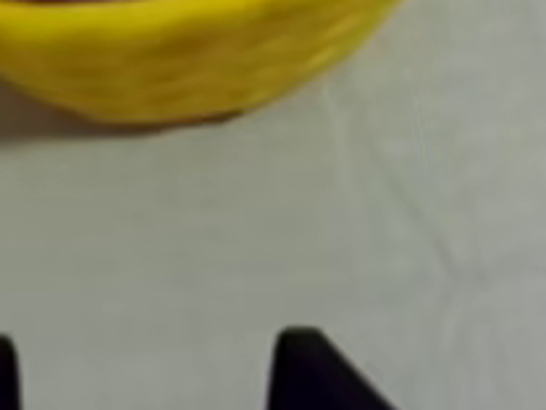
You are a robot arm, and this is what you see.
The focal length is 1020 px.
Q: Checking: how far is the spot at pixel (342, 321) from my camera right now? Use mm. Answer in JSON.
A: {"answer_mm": 342}
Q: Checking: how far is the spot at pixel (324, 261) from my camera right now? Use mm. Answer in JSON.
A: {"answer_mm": 347}
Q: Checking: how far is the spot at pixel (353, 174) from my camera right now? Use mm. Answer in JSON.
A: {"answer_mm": 357}
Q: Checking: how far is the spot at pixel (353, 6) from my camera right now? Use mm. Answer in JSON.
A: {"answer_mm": 280}
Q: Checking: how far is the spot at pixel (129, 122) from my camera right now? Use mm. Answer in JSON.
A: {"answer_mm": 338}
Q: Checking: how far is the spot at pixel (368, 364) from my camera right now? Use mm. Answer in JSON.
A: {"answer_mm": 338}
